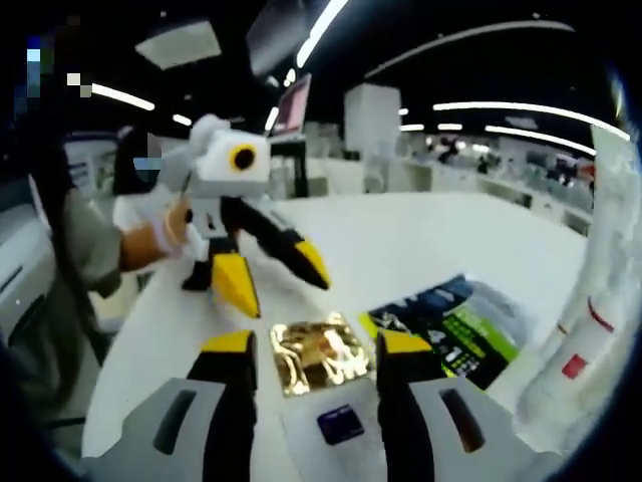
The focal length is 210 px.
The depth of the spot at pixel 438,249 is 277 mm.
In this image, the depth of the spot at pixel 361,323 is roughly 163 mm.
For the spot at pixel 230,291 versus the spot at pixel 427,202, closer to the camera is the spot at pixel 230,291.
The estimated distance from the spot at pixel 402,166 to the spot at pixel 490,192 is 1471 mm.
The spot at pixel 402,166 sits 3011 mm from the camera.
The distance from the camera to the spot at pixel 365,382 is 113 mm.
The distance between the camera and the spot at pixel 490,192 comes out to 1861 mm.
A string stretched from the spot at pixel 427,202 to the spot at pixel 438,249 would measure 326 mm.
